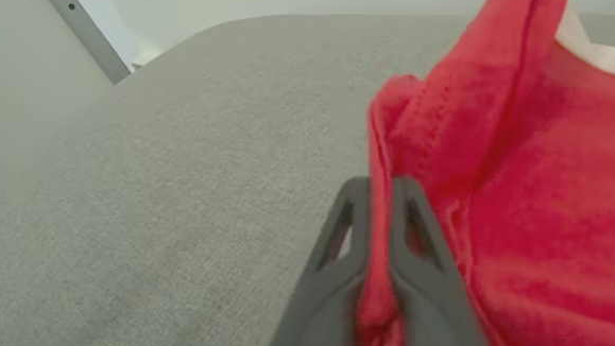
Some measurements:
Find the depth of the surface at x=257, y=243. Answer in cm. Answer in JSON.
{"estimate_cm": 22.4}
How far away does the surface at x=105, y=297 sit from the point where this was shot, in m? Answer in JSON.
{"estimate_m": 0.241}
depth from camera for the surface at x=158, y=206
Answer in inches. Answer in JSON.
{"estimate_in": 10.8}
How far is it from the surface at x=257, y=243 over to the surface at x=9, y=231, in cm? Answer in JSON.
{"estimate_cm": 17.2}
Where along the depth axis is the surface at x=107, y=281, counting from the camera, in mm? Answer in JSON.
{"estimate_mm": 249}
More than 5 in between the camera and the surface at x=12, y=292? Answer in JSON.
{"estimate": true}
